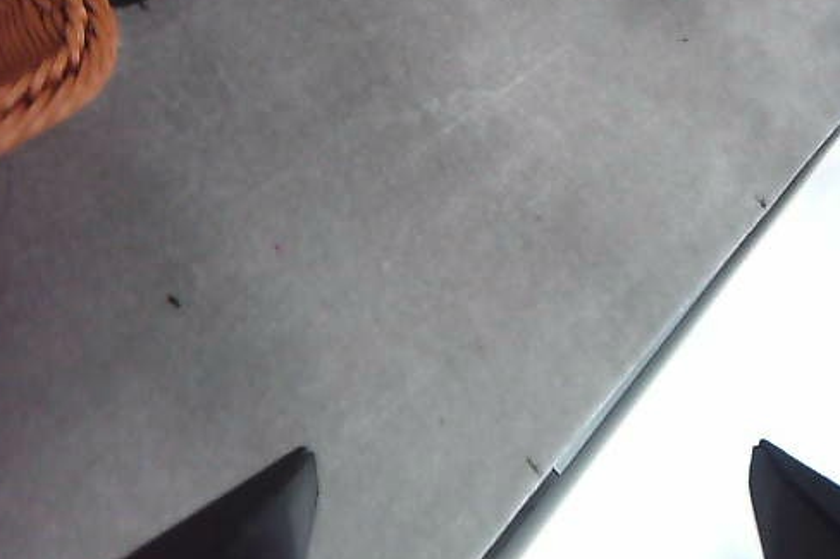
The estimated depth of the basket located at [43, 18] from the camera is 24.4cm.
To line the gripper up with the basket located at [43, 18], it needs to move 15.4cm to the left.
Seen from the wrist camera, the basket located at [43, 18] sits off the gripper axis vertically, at 6.1cm up.
